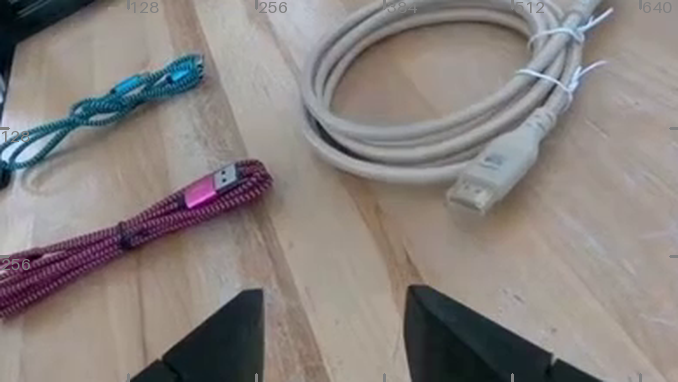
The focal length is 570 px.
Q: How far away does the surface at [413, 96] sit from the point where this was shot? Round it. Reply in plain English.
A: The surface at [413, 96] is at a depth of 29 cm.
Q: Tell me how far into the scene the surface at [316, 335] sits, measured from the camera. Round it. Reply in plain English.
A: Looking through the camera, the surface at [316, 335] is about 22 cm away.
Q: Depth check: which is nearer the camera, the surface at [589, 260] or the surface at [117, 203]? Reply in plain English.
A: In this photo, of the surface at [589, 260] and the surface at [117, 203], the one closer to the camera is the surface at [589, 260].
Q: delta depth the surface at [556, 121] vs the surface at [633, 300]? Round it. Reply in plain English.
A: Along the optical axis, the surface at [556, 121] is offset behind the surface at [633, 300] by 6 cm.
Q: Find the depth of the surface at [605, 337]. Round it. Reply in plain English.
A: The range from the camera to the surface at [605, 337] is 19 cm.
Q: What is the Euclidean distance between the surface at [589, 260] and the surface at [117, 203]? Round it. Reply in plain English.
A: The actual distance between the surface at [589, 260] and the surface at [117, 203] is close to 24 cm.
